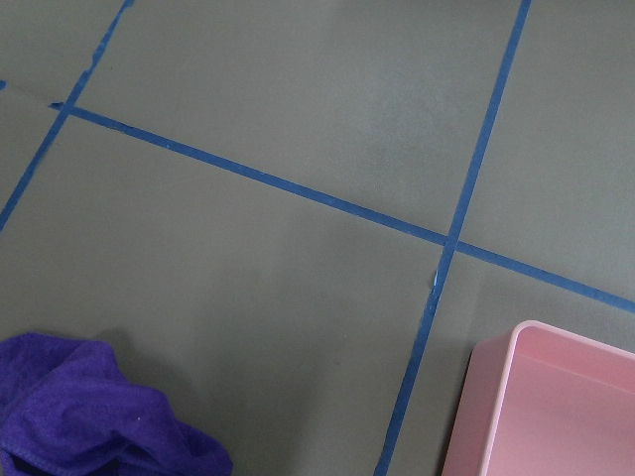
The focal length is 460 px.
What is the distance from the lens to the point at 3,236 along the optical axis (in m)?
0.43

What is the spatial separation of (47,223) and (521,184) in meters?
0.45

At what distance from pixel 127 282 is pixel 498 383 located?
320 millimetres

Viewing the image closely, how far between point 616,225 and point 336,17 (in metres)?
0.35

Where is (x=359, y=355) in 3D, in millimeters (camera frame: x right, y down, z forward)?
(36, 105, 403)

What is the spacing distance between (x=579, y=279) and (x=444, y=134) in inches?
7.33

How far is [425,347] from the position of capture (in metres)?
0.41

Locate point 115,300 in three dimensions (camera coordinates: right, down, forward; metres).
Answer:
(-0.183, 0.058, 0.414)

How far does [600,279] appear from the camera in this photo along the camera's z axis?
1.386 feet

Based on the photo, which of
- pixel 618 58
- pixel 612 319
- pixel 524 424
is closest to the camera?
pixel 524 424

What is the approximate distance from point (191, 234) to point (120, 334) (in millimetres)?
108

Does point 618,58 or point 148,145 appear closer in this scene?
point 148,145

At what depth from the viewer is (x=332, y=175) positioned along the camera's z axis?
0.45 m

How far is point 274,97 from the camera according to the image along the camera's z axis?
0.47 meters

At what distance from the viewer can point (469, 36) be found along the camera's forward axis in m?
0.49

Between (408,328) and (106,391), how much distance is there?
0.25 metres

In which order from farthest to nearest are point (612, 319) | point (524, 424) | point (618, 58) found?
1. point (618, 58)
2. point (612, 319)
3. point (524, 424)

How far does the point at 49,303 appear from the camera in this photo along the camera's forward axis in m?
0.41

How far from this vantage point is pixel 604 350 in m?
0.31

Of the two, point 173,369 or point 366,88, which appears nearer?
point 173,369

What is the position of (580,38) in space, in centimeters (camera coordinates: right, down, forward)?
(28.0, -21.2, 48.8)

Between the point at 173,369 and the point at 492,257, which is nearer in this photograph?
the point at 173,369

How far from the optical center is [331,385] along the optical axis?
0.40m
